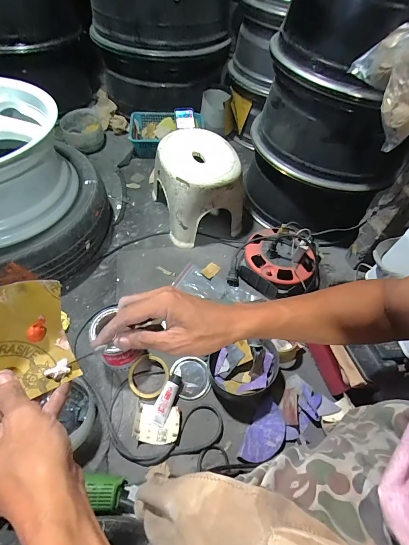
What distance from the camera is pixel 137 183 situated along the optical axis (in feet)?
3.663

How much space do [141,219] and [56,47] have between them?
835 millimetres

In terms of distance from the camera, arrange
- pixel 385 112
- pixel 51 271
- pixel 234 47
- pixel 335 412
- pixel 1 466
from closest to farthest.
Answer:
1. pixel 1 466
2. pixel 385 112
3. pixel 335 412
4. pixel 51 271
5. pixel 234 47

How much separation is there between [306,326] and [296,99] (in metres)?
0.638

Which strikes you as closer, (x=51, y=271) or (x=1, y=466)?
(x=1, y=466)

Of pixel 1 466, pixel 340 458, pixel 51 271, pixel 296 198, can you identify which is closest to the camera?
pixel 1 466

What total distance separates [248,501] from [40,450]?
160mm

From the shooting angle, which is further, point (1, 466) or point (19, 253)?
point (19, 253)

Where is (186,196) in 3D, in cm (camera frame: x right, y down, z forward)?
(-5.1, -21.1, 81.0)

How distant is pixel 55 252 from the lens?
0.730 meters

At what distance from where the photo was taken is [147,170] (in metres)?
1.146

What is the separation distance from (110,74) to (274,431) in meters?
1.438

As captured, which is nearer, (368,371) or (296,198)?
(368,371)

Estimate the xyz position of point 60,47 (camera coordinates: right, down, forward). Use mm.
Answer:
(-585, -915, 1178)

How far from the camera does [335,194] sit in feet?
2.768

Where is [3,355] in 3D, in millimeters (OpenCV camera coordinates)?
(-182, 75, 264)

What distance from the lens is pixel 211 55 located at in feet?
3.836

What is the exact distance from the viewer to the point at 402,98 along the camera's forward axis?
1.630 ft

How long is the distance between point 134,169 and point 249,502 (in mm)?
1134

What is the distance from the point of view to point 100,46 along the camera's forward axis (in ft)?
3.769

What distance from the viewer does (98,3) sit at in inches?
40.25

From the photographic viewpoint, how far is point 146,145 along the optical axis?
3.769 ft

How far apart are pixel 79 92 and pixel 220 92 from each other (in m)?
0.664
